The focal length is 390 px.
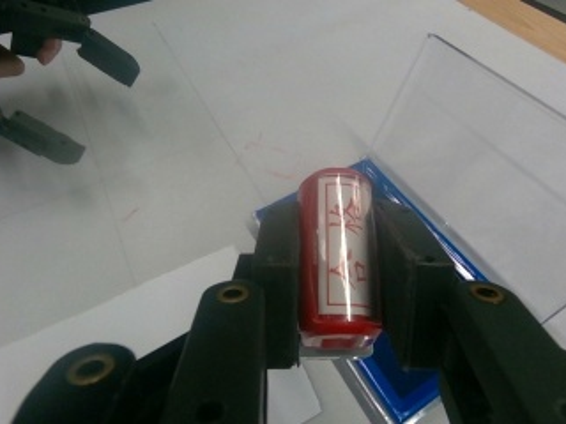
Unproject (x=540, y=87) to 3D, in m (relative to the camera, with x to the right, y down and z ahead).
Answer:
(0.217, -0.105, 0.311)

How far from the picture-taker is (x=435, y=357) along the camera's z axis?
0.071 metres

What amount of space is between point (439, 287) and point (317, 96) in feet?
0.895

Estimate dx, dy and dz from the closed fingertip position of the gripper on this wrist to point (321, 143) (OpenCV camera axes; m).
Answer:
(0.014, -0.057, 0.173)

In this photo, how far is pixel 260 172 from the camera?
0.891 feet

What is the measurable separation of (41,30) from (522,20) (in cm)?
45.3

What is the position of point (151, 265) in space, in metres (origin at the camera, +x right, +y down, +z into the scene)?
(-0.078, 0.032, 0.232)

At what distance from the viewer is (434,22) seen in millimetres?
379

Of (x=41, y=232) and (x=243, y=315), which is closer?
(x=243, y=315)

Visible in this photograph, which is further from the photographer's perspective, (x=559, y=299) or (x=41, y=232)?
(x=41, y=232)

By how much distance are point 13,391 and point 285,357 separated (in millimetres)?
188

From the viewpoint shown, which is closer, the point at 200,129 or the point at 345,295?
the point at 345,295

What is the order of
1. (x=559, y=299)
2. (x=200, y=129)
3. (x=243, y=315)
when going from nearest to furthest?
(x=243, y=315)
(x=559, y=299)
(x=200, y=129)

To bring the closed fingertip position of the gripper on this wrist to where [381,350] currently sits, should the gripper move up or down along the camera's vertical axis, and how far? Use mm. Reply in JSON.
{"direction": "down", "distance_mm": 58}

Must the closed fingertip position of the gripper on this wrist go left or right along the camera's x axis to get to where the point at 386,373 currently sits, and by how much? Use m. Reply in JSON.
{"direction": "right", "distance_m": 0.032}

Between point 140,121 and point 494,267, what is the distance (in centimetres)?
27.4

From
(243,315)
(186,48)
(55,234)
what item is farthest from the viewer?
(186,48)

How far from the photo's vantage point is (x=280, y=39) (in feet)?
1.218

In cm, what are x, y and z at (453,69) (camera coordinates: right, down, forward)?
(8.9, -7.4, 19.5)

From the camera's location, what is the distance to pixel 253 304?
64mm

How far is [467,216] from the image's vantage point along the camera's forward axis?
0.237 metres

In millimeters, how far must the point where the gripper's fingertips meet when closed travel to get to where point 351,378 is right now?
105

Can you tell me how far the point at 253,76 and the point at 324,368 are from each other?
9.86 inches

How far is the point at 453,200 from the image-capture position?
24.5 centimetres

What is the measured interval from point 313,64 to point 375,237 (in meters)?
0.292

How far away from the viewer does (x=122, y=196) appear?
26.5 centimetres

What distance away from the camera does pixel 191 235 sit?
243 millimetres
